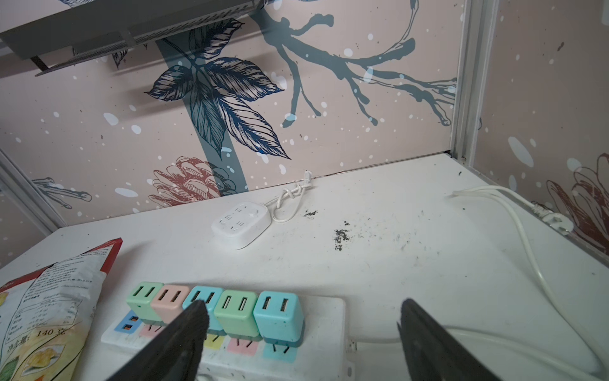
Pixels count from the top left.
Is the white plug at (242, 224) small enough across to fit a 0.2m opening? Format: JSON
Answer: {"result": true}
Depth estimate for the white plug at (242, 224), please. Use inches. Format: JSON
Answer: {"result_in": 15.8}
